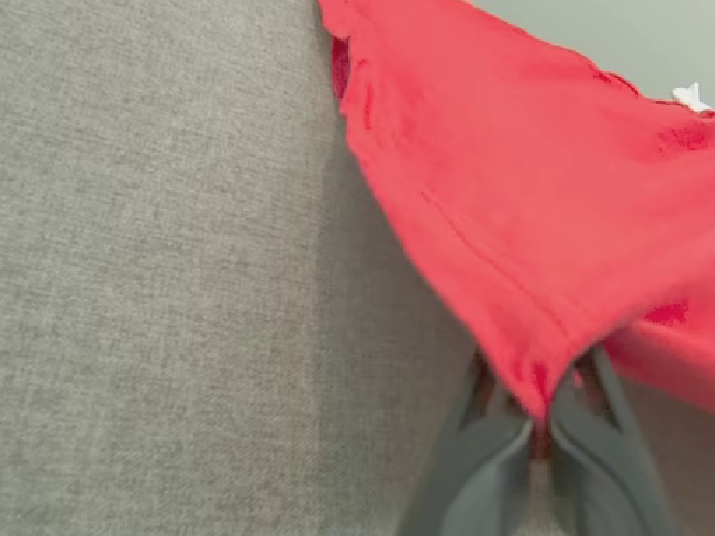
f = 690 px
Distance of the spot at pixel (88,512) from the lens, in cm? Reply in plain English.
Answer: From the viewpoint of this photo, the spot at pixel (88,512) is 14.2 cm away.
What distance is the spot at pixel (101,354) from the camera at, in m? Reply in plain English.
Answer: The range from the camera to the spot at pixel (101,354) is 0.162 m.
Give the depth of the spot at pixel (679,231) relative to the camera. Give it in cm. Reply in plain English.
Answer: Looking through the camera, the spot at pixel (679,231) is about 25.0 cm away.
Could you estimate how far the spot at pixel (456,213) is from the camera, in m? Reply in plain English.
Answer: In camera coordinates, the spot at pixel (456,213) has a depth of 0.205 m.
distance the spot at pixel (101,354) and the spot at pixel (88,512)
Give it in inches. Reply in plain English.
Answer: The straight-line distance between the spot at pixel (101,354) and the spot at pixel (88,512) is 1.4 in.
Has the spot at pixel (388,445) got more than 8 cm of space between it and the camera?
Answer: Yes
